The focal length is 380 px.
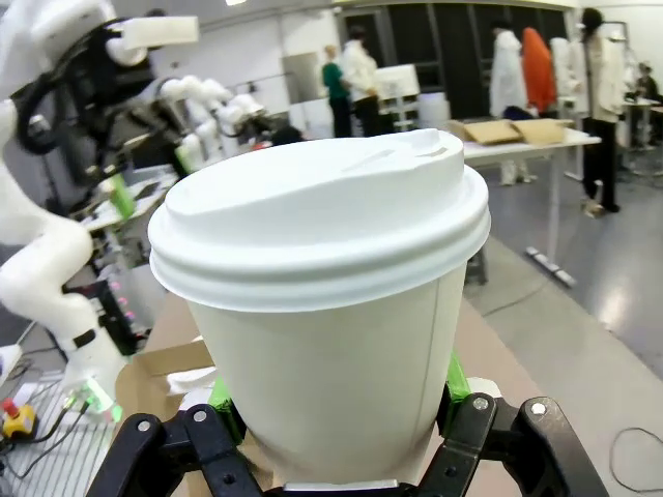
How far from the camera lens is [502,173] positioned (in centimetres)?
369.2

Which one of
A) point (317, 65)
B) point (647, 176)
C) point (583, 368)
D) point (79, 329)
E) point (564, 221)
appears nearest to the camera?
point (79, 329)

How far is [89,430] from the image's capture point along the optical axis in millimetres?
644

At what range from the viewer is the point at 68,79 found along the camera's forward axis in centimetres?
25.0

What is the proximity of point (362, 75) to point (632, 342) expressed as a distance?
361.5cm

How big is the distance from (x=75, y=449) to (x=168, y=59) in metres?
6.27

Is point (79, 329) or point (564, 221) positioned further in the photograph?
point (564, 221)

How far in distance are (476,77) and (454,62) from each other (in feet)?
1.73

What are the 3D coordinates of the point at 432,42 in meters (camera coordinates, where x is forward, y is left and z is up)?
(5.806, -1.786, 3.796)

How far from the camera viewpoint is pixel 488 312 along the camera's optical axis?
6.579ft

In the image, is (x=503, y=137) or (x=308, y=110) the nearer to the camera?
(x=503, y=137)

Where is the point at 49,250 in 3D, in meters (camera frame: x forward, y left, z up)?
(0.579, 0.540, 0.013)

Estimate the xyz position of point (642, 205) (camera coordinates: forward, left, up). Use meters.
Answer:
(2.699, -2.967, 0.488)

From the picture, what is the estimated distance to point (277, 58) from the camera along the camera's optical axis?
18.384 ft

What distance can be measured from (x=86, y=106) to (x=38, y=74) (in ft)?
0.20

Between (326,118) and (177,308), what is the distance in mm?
5843

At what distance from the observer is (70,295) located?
0.64 meters

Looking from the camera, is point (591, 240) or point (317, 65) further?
point (317, 65)

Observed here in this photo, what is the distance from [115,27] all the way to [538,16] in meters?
8.42

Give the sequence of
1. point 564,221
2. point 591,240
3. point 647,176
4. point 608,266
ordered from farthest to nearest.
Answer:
point 647,176
point 564,221
point 591,240
point 608,266

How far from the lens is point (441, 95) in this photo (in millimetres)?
4481

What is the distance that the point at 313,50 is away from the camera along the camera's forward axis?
5.66m

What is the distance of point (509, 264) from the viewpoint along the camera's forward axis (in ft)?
7.82
